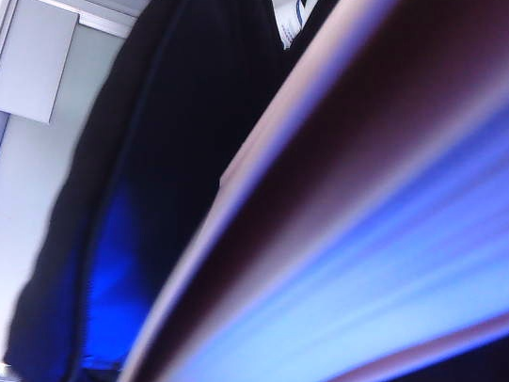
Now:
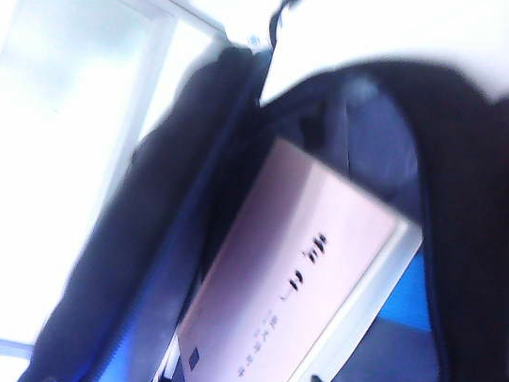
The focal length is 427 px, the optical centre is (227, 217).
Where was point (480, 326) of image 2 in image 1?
out of view
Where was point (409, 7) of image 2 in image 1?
out of view
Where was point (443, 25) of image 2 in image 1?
out of view
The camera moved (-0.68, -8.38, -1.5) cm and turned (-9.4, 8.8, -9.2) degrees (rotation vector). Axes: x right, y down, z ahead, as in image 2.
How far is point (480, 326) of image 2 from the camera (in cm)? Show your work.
Match in image 1: out of view, so can't triangulate
Depth ≈ 17.8 cm
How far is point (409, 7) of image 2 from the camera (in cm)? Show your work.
Match in image 1: out of view, so can't triangulate
Depth ≈ 32.7 cm
